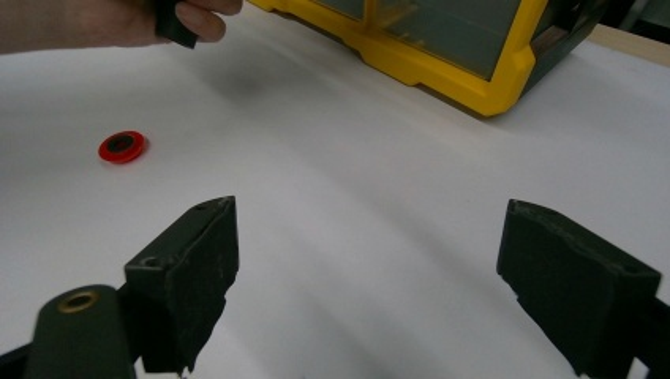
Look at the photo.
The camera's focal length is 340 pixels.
**Question:** Not the length, the width: how wide is the red disc at (122, 147)? Tell me briefly.
**Answer:** Somewhere near 2.9 cm.

